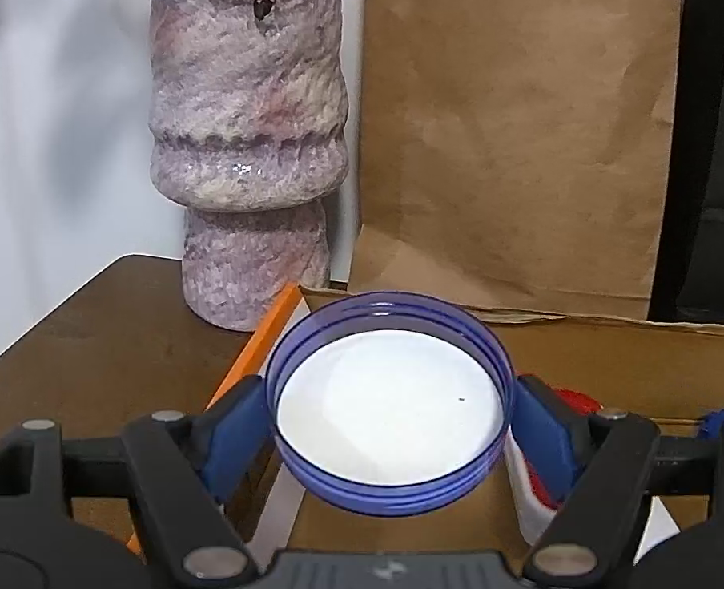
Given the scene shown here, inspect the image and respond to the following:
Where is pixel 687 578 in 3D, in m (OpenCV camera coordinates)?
(0.035, 0.032, 0.053)

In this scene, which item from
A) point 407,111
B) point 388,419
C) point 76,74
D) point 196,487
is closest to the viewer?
point 196,487

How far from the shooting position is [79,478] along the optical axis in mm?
92

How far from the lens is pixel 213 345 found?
0.397 m

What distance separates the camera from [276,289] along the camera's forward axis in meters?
0.399

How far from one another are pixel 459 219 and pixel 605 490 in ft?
1.044

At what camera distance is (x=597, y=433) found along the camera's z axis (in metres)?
0.105

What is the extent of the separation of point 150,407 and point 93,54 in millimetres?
328

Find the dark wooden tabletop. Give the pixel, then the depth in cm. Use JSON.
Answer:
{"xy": [76, 348], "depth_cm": 38.3}

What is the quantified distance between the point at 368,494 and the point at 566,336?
0.206 metres

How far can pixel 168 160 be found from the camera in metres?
0.353

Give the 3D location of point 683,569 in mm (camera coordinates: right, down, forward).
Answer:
(35, 32, 55)

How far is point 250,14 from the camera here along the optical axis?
30.1 centimetres

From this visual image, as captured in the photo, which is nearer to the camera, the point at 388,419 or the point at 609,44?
the point at 388,419

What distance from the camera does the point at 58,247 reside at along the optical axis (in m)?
0.576

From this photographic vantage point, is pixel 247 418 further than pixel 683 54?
No

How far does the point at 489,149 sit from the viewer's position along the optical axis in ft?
1.175

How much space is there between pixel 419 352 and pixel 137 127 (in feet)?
1.375
